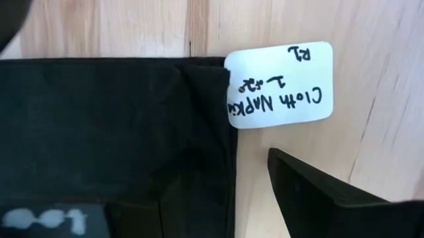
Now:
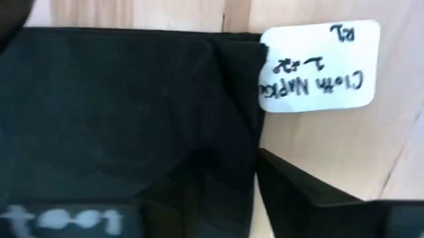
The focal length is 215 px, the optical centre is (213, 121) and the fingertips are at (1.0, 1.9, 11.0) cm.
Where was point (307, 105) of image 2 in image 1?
[274, 120]
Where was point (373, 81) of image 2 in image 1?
[331, 96]
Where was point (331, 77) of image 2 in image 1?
[292, 94]
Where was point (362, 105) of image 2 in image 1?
[323, 117]
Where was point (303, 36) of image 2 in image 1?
[262, 57]
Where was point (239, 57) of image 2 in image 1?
[204, 80]
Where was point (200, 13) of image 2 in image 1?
[164, 40]
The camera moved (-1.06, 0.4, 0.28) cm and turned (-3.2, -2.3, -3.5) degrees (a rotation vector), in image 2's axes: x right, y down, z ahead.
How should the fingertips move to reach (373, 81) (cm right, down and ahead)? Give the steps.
Match in image 1: (331, 96)
Lens distortion: small
Without the rotation = (331, 96) rotated by (3.2, 2.3, 3.5) degrees = (345, 91)
Parallax in x = 345 - 373 = -28 px
Pixels from centre = 345 - 213 = 132 px
Depth = (focal length * move right - pixels from centre * move ahead) / parallax = (215 * (-1.06) - 132 * 0.28) / (-28) = (-227.9 - 36.96) / (-28) = -264.86 / (-28) = 9.5 cm
Right of the camera = (x - centre x) * depth / focal length = (373 - 213) * 9.5 / 215 = 7.1 cm
Down from the camera = (y - centre y) * depth / focal length = (81 - 121) * 9.5 / 215 = -1.8 cm
Offset = (right, down, depth) - fingertips = (7.1, -1.8, 9.5) - (1.0, 1.9, 11.0) = (6.1, -3.7, -1.5) cm
Is that point where the fingertips would close? no
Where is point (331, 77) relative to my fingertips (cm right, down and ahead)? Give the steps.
Match in image 1: (292, 94)
Lens distortion: small
Without the rotation = (292, 94) rotated by (3.2, 2.3, 3.5) degrees = (305, 86)
Parallax in x = 305 - 331 = -26 px
Pixels from centre = 305 - 213 = 92 px
Depth = (focal length * move right - pixels from centre * move ahead) / parallax = (215 * (-1.06) - 92 * 0.28) / (-26) = (-227.9 - 25.76) / (-26) = -253.66 / (-26) = 9.8 cm
Right of the camera = (x - centre x) * depth / focal length = (331 - 213) * 9.8 / 215 = 5.4 cm
Down from the camera = (y - centre y) * depth / focal length = (77 - 121) * 9.8 / 215 = -2.0 cm
Offset = (right, down, depth) - fingertips = (5.4, -2.0, 9.8) - (1.0, 1.9, 11.0) = (4.4, -3.9, -1.2) cm
Is that point where the fingertips would close? no
